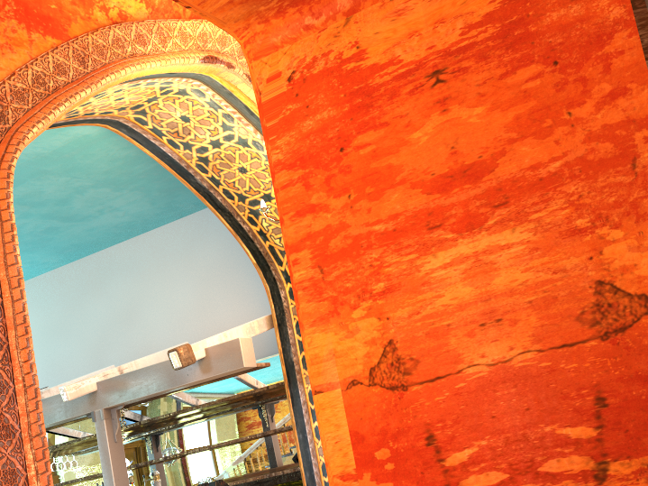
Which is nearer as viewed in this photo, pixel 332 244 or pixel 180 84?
pixel 332 244

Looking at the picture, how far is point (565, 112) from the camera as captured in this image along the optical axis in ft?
6.00

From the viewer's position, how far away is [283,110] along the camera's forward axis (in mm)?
2297

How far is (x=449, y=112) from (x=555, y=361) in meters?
0.70

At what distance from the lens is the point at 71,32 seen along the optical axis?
4940mm

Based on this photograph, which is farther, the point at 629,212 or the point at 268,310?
the point at 268,310

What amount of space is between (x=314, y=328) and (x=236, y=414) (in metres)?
6.54

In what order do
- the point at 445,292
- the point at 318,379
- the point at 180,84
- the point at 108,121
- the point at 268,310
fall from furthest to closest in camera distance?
the point at 268,310 > the point at 108,121 > the point at 180,84 > the point at 318,379 > the point at 445,292

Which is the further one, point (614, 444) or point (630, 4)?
point (630, 4)

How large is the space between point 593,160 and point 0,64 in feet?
11.7

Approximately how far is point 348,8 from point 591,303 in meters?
1.06

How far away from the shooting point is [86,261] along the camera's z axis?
393 inches

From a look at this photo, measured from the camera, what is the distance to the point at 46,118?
4442 millimetres

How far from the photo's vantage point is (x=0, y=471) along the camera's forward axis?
363 cm

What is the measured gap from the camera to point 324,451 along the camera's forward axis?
210 cm

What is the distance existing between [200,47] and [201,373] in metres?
2.72

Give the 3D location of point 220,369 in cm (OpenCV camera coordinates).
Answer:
(-86, 109, 675)

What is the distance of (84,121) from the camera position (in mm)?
6307

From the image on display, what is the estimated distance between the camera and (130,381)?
23.9 feet

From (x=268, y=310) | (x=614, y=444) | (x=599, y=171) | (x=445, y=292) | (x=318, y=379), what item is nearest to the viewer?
(x=614, y=444)

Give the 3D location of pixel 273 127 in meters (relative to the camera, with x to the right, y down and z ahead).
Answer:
(-0.14, -0.33, 2.31)

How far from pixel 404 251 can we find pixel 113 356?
26.7 ft

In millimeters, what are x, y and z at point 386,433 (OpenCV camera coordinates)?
(166, 499, 1986)
